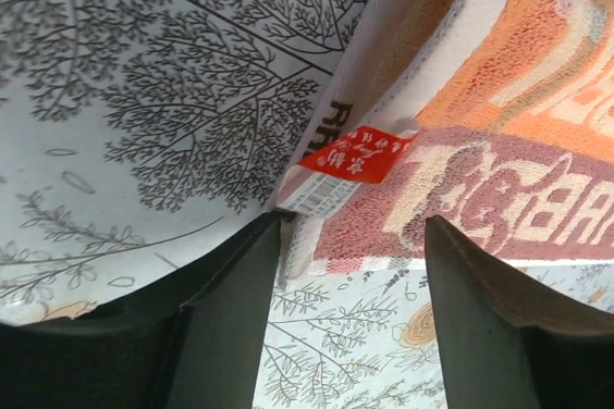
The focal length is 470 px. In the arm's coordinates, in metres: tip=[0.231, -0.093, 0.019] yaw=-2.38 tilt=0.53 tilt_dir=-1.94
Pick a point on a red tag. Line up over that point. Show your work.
Red tag: at (358, 158)
Where the gripper would land: (344, 214)
Offset right in the image ≈ -0.001 m
Offset up in the image ≈ 0.032 m
Image right, in the arm's axes = (cos(yaw), sin(yaw)) = (cos(-2.38), sin(-2.38)) = (-0.724, -0.690)
Image up, in the arm's axes = (-sin(yaw), cos(yaw)) = (0.690, -0.724)
Move = offset right * image right + offset up * image up = -0.001 * (-0.724, -0.690) + 0.032 * (0.690, -0.724) = (0.023, -0.022) m
Target = tip + move = (0.231, -0.093) + (0.023, -0.022) = (0.254, -0.115) m
Length of the move = sqrt(0.023^2 + (-0.022)^2) = 0.032 m
Already lined up (within 0.02 m)? 0.032 >= 0.02, so no
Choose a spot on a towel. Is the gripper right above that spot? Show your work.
Towel: at (596, 155)
Where the gripper would land: (344, 214)
Offset right in the image ≈ 0.134 m
Offset up in the image ≈ -0.024 m, after correcting for the viewing angle (in raw pixels, the point is above the landing spot)
Image right, in the arm's axes = (cos(yaw), sin(yaw)) = (cos(-2.38), sin(-2.38)) = (-0.724, -0.690)
Image up, in the arm's axes = (-sin(yaw), cos(yaw)) = (0.690, -0.724)
Move = offset right * image right + offset up * image up = 0.134 * (-0.724, -0.690) + (-0.024) * (0.690, -0.724) = (-0.114, -0.075) m
Target = tip + move = (0.231, -0.093) + (-0.114, -0.075) = (0.117, -0.168) m
Length of the move = sqrt((-0.114)^2 + (-0.075)^2) = 0.136 m
Lined up (within 0.02 m)? 0.136 >= 0.02, so no
